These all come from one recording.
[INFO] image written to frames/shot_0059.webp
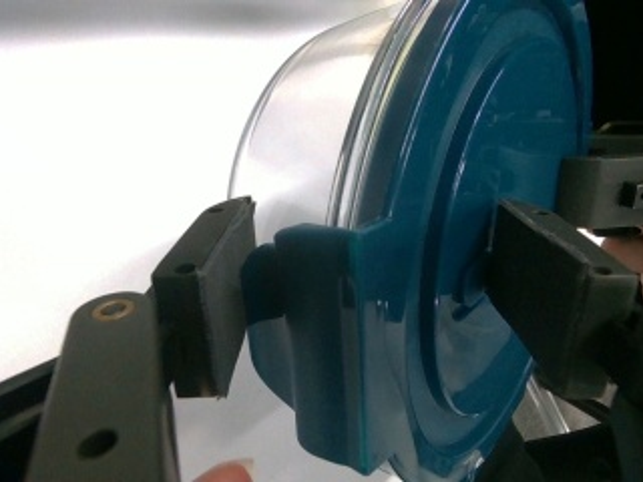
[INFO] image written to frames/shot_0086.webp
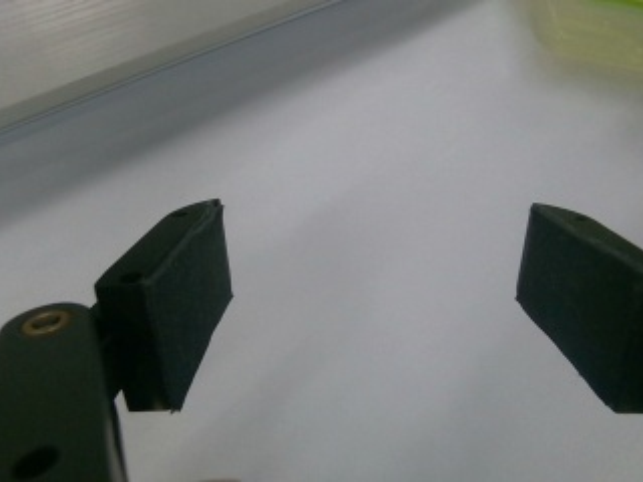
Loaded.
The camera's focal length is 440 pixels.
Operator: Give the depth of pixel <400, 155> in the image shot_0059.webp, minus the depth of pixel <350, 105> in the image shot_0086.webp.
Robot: -0.16m
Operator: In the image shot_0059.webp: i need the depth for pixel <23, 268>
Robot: 0.15m
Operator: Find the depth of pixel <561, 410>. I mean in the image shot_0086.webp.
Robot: 0.19m
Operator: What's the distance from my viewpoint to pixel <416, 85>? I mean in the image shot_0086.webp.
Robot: 0.26m
